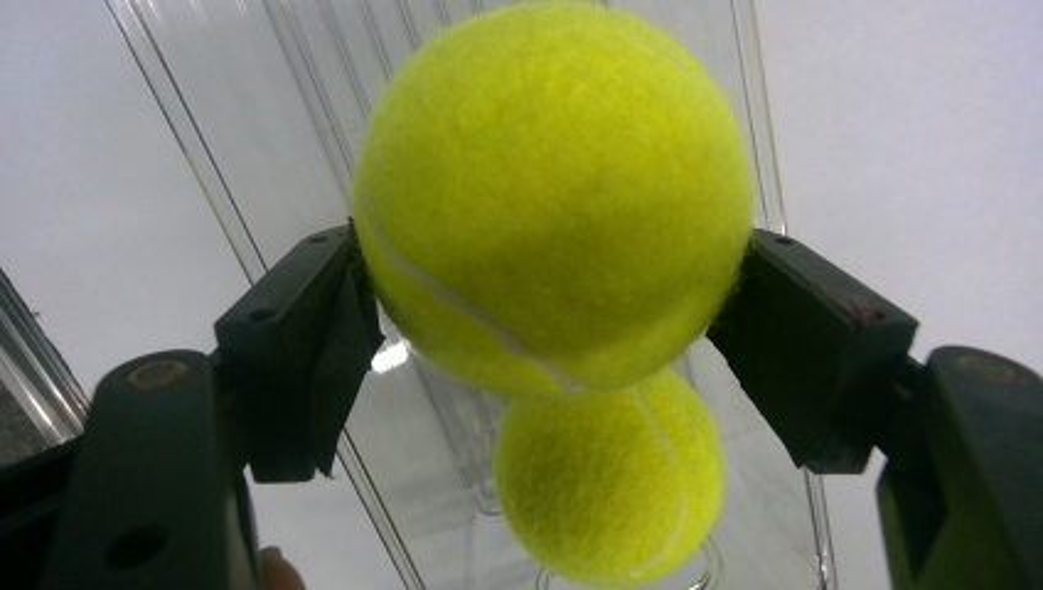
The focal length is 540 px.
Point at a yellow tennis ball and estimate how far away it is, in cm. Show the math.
Position in the image: (611, 463)
Edges: (503, 507), (723, 464)
Apparent size = sqrt((723 - 503)^2 + (507 - 464)^2) = 224 px
Actual size: about 6.1 cm
Depth = focal length * actual size / apparent size = 540 * 6.1 / 224 = 14.7 cm
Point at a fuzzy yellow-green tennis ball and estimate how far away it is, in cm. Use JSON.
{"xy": [603, 111], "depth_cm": 6.5}
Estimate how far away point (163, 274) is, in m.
0.167
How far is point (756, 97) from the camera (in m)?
0.166
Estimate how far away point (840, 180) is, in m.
0.178
